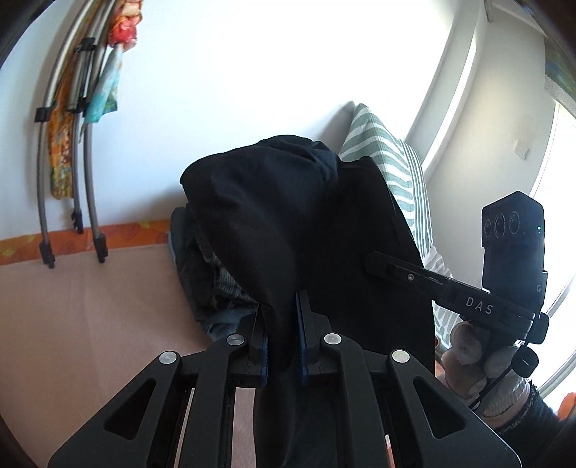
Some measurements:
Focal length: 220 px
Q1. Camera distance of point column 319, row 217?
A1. 0.175 m

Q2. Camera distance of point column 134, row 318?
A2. 0.248 m

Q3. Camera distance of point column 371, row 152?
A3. 0.528 m

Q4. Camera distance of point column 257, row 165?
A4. 0.140 m

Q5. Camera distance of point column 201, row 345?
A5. 0.268 m

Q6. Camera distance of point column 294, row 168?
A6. 0.157 m

